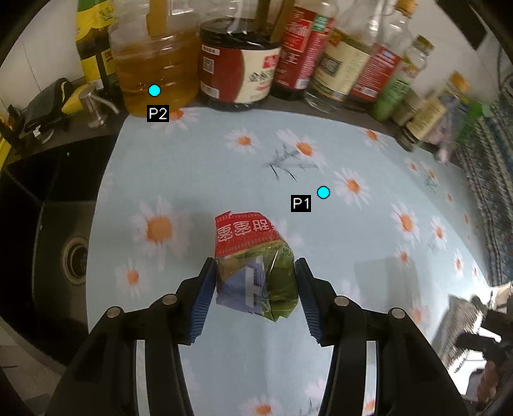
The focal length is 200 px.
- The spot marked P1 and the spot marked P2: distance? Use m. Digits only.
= 0.239
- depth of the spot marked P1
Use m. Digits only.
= 0.213
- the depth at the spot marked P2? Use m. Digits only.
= 0.185
